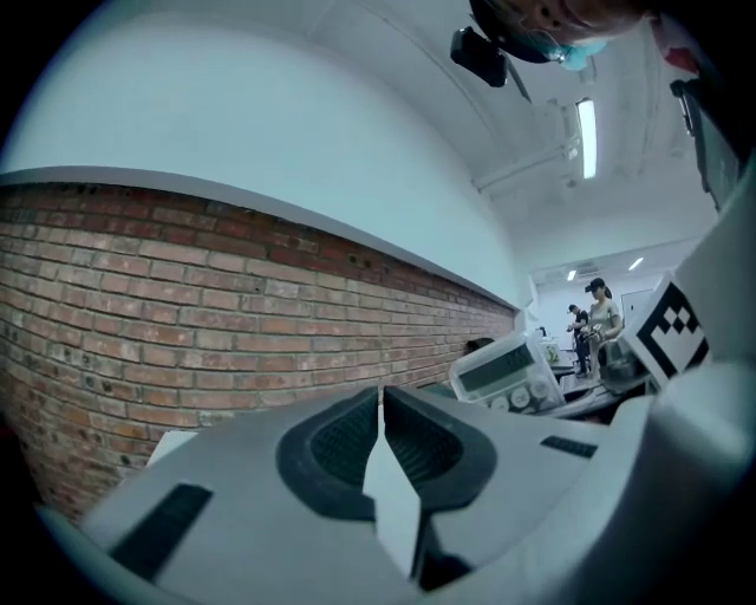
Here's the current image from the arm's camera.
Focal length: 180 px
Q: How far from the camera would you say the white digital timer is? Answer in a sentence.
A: Its depth is about 14.1 cm.
